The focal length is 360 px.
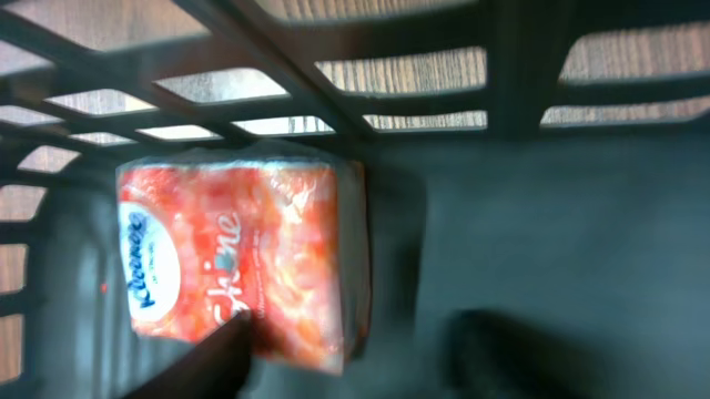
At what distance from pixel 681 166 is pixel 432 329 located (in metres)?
0.07

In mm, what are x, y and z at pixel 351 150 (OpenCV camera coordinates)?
(-1, -15, 109)

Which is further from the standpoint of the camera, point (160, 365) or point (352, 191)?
point (160, 365)

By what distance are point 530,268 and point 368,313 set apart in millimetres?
48

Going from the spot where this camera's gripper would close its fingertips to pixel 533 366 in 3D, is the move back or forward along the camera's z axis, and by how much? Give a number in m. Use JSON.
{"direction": "back", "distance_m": 0.032}

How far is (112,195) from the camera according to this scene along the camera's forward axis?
0.481 feet

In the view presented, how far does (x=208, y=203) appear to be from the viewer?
0.10m

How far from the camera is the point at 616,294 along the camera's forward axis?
0.294 feet

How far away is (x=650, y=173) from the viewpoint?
8.7cm

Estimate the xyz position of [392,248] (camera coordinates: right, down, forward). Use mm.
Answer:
(11, 15, 108)

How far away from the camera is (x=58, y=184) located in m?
0.14

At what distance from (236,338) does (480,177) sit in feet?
0.24

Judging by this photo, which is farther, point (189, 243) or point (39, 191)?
point (39, 191)

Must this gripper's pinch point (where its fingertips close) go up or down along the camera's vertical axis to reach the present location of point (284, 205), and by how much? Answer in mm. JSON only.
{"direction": "up", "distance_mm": 32}

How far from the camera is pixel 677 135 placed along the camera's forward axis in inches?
3.34

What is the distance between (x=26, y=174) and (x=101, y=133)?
45 mm

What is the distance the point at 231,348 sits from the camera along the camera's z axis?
0.08 m

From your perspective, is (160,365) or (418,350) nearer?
(418,350)

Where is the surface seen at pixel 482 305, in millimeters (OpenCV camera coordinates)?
(35, 29, 101)

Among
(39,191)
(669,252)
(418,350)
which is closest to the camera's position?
(669,252)

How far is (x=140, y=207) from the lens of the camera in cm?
10.4

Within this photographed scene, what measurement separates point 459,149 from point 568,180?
2.9cm

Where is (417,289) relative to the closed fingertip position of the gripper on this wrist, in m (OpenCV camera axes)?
(0.019, -0.007, 0.011)

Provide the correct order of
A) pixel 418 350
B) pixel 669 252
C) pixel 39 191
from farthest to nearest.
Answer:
pixel 39 191, pixel 418 350, pixel 669 252

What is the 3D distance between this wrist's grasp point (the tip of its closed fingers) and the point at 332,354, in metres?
0.009

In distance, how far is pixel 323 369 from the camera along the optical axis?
9.2 cm

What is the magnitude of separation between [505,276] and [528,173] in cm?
2.9
